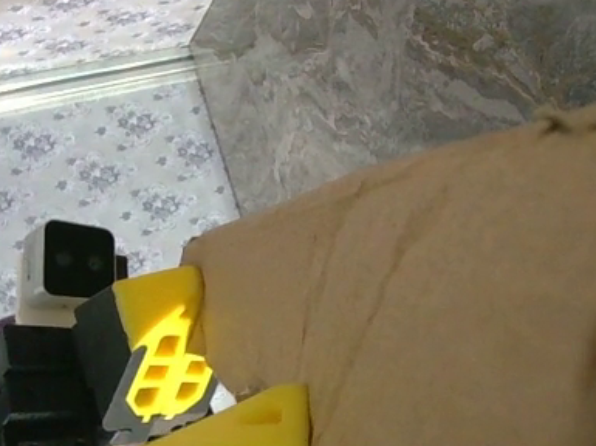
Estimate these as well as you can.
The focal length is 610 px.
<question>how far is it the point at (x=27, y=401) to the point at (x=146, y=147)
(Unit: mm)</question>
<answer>581</answer>
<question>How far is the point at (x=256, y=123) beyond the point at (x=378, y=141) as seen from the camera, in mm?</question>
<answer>215</answer>
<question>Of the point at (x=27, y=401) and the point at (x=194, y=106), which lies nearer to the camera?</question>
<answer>point at (x=27, y=401)</answer>
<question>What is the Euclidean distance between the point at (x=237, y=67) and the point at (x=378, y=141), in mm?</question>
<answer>279</answer>
